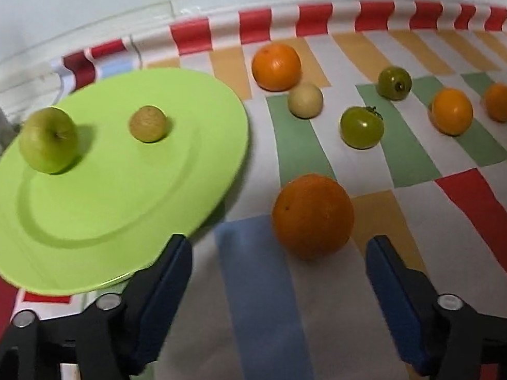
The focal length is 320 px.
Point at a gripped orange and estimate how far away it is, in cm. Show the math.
Position in the image: (312, 216)
Edges: (294, 179), (330, 253)
Size in the image = √((330 − 294)² + (253 − 179)²) = 82 px
Physical size ≈ 3.8 cm
Distance from the camera = focal length × physical size / size in the image = 320 × 3.8 / 82 = 14.8 cm
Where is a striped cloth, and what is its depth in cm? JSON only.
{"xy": [278, 372], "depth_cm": 11.5}
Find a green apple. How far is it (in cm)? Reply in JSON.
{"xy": [48, 139], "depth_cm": 17.8}
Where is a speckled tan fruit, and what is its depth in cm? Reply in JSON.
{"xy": [148, 123], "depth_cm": 20.7}
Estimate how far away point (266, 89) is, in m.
0.264
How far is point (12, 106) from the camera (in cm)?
30.6
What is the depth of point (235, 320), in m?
0.133
